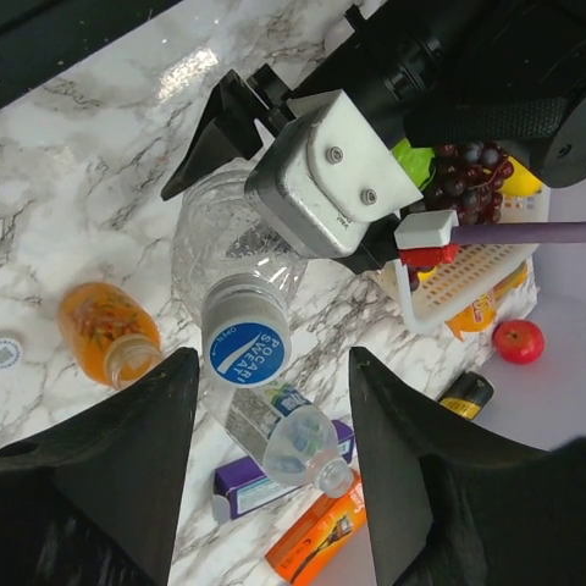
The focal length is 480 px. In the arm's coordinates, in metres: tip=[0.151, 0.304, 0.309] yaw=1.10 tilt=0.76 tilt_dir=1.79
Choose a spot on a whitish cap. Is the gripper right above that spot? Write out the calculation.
Whitish cap: at (1, 353)
Where the gripper would land: (252, 344)
Gap right in the image ≈ -0.065 m
Gap up in the image ≈ -0.110 m
Image right, in the arm's axes = (cos(yaw), sin(yaw)) = (cos(1.10), sin(1.10)) = (0.454, 0.891)
Image up, in the arm's axes = (-sin(yaw), cos(yaw)) = (-0.891, 0.454)
Move = gap right * image right + gap up * image up = -0.065 * (0.454, 0.891) + (-0.110) * (-0.891, 0.454) = (0.069, -0.108) m
Goal = tip + move = (0.151, 0.304) + (0.069, -0.108) = (0.220, 0.196) m
Distance to move = sqrt(0.069^2 + (-0.108)^2) = 0.128 m
Lined up (within 0.02 m)? 0.128 >= 0.02, so no
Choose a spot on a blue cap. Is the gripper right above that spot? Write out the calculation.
Blue cap: at (247, 346)
Where the gripper would land: (252, 344)
Gap right in the image ≈ -0.001 m
Gap up in the image ≈ 0.000 m
Image right, in the arm's axes = (cos(yaw), sin(yaw)) = (cos(1.10), sin(1.10)) = (0.454, 0.891)
Image up, in the arm's axes = (-sin(yaw), cos(yaw)) = (-0.891, 0.454)
Move = gap right * image right + gap up * image up = -0.001 * (0.454, 0.891) + 0.000 * (-0.891, 0.454) = (0.000, -0.001) m
Goal = tip + move = (0.151, 0.304) + (0.000, -0.001) = (0.151, 0.303) m
Distance to move = sqrt(0.000^2 + (-0.001)^2) = 0.001 m
Lined up (within 0.02 m)? 0.001 < 0.02, so yes
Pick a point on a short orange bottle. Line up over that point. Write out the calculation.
Short orange bottle: at (111, 332)
Where the gripper would land: (252, 344)
Gap right in the image ≈ 0.002 m
Gap up in the image ≈ -0.082 m (as if seen from straight overhead; perspective puts the point's pixel above the landing spot)
Image right, in the arm's axes = (cos(yaw), sin(yaw)) = (cos(1.10), sin(1.10)) = (0.454, 0.891)
Image up, in the arm's axes = (-sin(yaw), cos(yaw)) = (-0.891, 0.454)
Move = gap right * image right + gap up * image up = 0.002 * (0.454, 0.891) + (-0.082) * (-0.891, 0.454) = (0.074, -0.035) m
Goal = tip + move = (0.151, 0.304) + (0.074, -0.035) = (0.225, 0.269) m
Distance to move = sqrt(0.074^2 + (-0.035)^2) = 0.082 m
Lined up already (within 0.02 m)? 0.082 >= 0.02, so no
